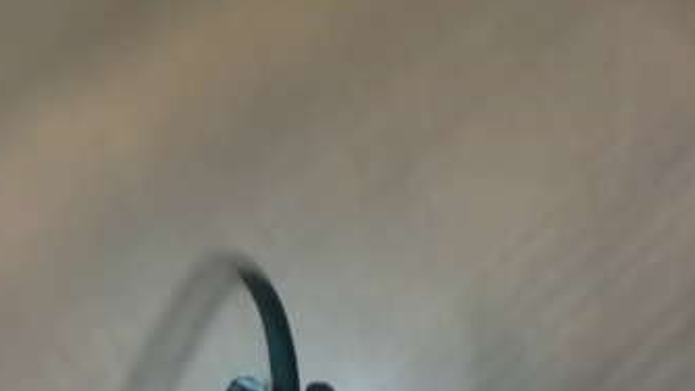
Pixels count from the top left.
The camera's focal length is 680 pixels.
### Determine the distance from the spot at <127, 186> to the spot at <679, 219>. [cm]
approx 25.7 cm

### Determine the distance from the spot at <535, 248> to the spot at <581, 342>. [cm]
approx 4.2 cm

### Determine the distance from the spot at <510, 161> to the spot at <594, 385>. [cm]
approx 10.1 cm

